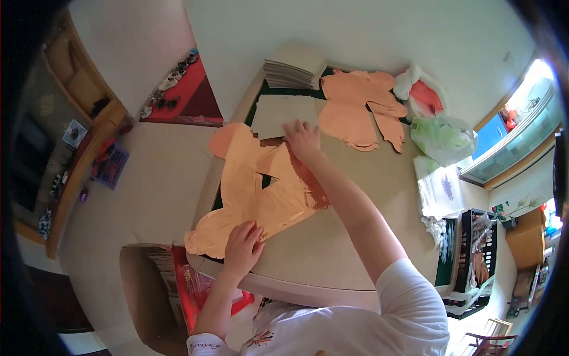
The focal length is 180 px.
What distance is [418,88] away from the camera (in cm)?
60.8

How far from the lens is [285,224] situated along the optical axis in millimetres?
456

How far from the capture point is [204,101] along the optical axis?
62.55 inches

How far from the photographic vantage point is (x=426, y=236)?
440 millimetres

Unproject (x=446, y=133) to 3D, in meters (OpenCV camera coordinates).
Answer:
(0.555, -0.152, 0.451)

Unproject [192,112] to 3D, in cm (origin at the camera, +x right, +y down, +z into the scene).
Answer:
(-93.5, -62.1, 151.4)

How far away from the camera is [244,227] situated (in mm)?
408

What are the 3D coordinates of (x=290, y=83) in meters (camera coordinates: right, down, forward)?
(0.006, -0.345, 0.619)

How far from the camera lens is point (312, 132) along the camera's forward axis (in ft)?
1.643

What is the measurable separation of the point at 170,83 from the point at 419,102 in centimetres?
249.7

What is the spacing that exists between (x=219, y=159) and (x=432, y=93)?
0.943 m

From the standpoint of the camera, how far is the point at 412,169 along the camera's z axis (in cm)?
51.8

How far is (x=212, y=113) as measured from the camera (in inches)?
59.58

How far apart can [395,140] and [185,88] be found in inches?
87.19

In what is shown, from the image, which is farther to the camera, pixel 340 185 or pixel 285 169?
pixel 285 169

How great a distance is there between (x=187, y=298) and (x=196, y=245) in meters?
0.204

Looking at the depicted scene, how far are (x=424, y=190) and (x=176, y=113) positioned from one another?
2.016 m

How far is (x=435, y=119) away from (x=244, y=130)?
668mm

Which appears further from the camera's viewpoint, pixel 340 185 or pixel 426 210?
pixel 426 210

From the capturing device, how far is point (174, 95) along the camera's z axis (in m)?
1.678
